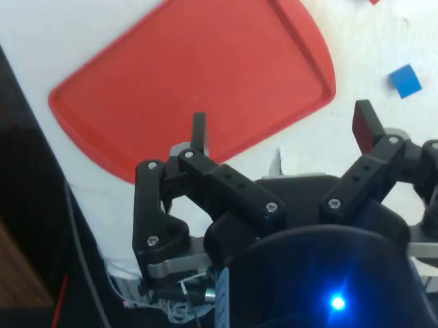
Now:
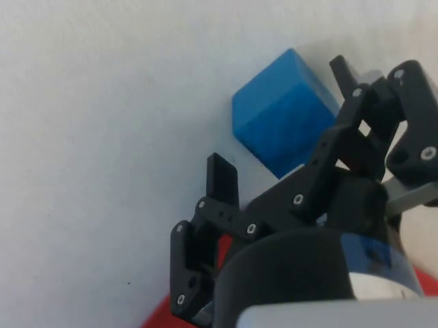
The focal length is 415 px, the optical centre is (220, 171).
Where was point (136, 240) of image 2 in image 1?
out of view
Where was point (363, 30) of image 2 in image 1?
out of view
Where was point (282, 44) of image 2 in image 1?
out of view
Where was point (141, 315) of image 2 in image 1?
[120, 32]
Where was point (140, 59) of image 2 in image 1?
out of view
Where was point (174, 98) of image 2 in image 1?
out of view
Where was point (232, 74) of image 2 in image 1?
out of view
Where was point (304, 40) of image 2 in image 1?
out of view
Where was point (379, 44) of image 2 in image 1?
out of view
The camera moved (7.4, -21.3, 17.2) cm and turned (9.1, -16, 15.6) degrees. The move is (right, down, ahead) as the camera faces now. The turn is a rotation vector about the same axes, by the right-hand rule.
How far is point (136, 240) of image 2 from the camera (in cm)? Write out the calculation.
Same point in image 1: out of view, so can't triangulate
Depth by eye: about 35.4 cm
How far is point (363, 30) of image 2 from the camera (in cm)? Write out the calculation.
Same point in image 1: out of view, so can't triangulate
Depth by eye: about 24.6 cm
